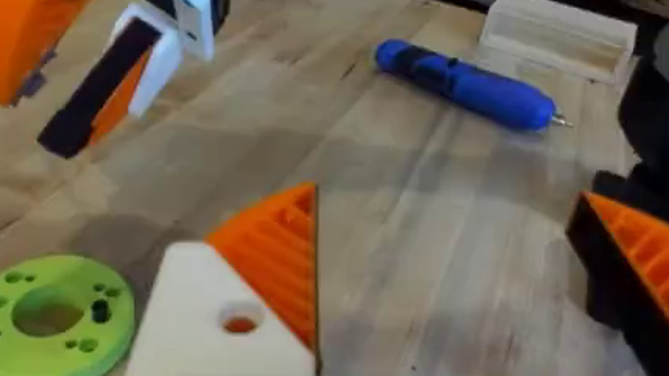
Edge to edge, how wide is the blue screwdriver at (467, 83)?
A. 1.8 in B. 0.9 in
A.
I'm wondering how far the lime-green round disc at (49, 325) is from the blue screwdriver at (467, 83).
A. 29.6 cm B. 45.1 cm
B.
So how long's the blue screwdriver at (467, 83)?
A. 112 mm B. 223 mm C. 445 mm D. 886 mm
B.
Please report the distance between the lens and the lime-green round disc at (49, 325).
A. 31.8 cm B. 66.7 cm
A.
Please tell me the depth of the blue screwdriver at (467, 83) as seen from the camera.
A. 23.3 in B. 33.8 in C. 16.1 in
A.
